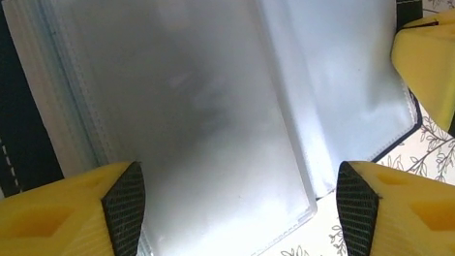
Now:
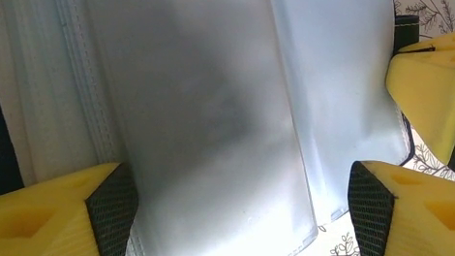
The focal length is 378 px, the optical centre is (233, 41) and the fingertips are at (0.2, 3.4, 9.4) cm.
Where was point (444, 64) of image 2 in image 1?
[444, 36]
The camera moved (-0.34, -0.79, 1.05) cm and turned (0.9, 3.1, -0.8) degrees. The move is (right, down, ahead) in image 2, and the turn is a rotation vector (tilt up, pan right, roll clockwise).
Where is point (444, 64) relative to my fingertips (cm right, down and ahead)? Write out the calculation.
Match in image 1: (444, 36)
Lens distortion: small
With the camera's turn undone = (444, 36) rotated by (-0.9, -3.1, 0.8) degrees = (418, 45)
Disparity in x = 418 - 444 = -26 px
Pixels from centre = 418 - 233 = 185 px
Depth = (focal length × move right - pixels from centre × move ahead) / disparity = (378 × (-0.34) - 185 × 1.05) / (-26) = (-128.52 - 194.25) / (-26) = -322.77 / (-26) = 12.4 cm
Right of the camera = (x - centre x) × depth / focal length = (444 - 233) × 12.4 / 378 = 6.9 cm
Down from the camera = (y - centre y) × depth / focal length = (64 - 41) × 12.4 / 378 = 0.8 cm
Offset = (right, down, depth) - fingertips = (6.9, 0.8, 12.4) - (0.2, 3.4, 9.4) = (6.7, -2.6, 3.0) cm
Between the fingers? no
